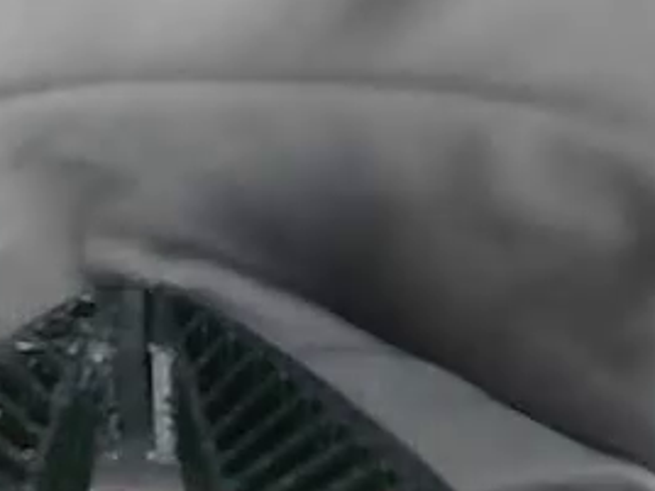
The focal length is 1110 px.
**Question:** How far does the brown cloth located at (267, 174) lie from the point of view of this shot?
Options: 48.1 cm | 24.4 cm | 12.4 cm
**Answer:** 12.4 cm

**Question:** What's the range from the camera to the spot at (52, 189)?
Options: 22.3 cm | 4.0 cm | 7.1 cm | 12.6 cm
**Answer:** 12.6 cm

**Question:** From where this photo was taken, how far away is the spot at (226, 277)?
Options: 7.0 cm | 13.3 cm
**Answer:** 13.3 cm

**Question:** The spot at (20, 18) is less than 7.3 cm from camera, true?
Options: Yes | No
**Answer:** No

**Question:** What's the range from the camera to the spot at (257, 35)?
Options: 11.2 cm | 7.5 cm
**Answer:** 11.2 cm

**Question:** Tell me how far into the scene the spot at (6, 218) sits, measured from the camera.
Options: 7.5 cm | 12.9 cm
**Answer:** 12.9 cm

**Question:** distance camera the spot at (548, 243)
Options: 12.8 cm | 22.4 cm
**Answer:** 12.8 cm

